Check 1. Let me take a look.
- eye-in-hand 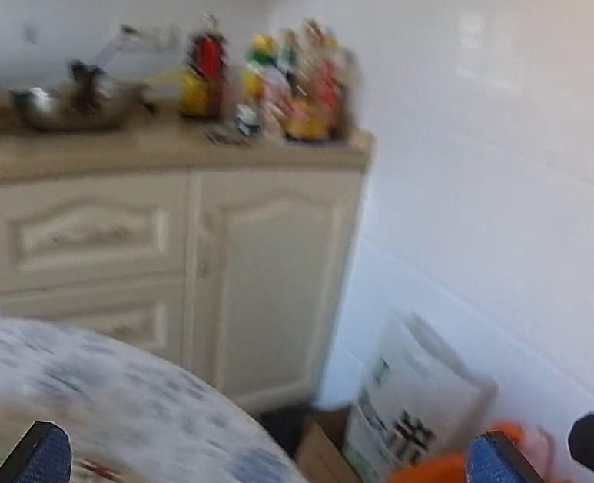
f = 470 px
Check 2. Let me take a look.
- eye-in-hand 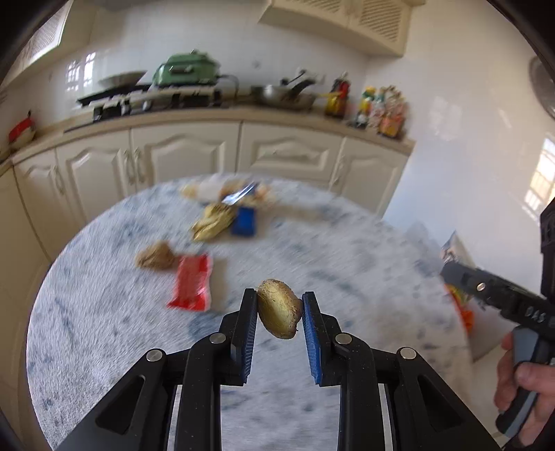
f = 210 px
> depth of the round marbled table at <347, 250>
The round marbled table at <347, 250> sits about 286 millimeters away.
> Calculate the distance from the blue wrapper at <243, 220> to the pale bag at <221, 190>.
Looks like 51 millimeters.
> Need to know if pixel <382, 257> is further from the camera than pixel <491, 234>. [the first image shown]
yes
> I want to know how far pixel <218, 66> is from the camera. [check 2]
Somewhere near 637 millimeters.
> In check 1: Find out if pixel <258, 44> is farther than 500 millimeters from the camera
yes
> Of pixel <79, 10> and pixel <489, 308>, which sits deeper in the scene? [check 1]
Pixel <79, 10>, by depth.
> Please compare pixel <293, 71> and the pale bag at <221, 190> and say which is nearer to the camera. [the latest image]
The pale bag at <221, 190> is the nearer one.
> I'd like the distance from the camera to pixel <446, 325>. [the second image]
Pixel <446, 325> sits about 202 millimeters away.
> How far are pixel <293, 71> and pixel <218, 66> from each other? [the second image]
Around 583 millimeters.
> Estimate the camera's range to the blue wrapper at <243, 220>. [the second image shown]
Maybe 281 millimeters.
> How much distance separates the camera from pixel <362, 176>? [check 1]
I'd estimate 1178 millimeters.
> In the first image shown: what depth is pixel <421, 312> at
Depth: 1032 millimeters.
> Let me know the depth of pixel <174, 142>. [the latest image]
665 millimeters.
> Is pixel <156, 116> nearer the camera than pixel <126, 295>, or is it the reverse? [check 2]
pixel <126, 295>
